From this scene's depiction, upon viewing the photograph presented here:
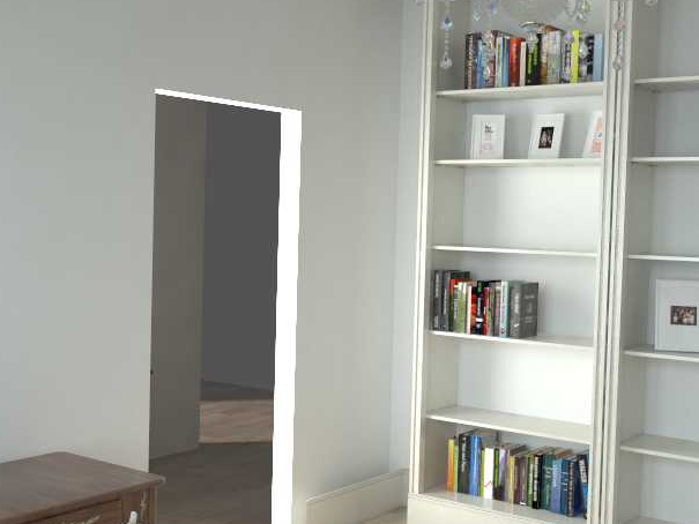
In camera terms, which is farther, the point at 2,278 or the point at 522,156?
the point at 522,156

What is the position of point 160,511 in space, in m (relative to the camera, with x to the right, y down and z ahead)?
(-0.96, 1.27, 5.18)

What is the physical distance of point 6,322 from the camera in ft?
11.5

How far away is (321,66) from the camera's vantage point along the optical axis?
191 inches

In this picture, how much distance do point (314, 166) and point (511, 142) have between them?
0.98 metres

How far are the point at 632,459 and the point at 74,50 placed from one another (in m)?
2.92

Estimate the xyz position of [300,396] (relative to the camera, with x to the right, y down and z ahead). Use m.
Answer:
(-0.23, 0.64, 4.84)

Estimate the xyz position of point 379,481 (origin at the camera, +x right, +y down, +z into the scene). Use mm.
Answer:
(154, 1125, 5241)

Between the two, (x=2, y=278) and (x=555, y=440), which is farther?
(x=555, y=440)

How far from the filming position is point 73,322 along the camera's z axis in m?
3.75

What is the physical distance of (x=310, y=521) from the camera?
15.7ft

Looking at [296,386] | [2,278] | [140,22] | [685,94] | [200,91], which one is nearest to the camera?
[2,278]

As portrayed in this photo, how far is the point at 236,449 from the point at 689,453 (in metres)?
3.20

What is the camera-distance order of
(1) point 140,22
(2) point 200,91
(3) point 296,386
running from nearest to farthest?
(1) point 140,22
(2) point 200,91
(3) point 296,386

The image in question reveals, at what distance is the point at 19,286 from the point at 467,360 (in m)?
2.42

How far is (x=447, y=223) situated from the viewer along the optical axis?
5063 mm

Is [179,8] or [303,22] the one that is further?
[303,22]

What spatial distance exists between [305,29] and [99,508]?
2516mm

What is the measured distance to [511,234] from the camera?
5.02 metres

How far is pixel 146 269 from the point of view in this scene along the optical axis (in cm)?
402

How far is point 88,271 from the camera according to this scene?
12.4ft

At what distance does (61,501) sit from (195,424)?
3.60m

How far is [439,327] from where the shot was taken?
4928mm
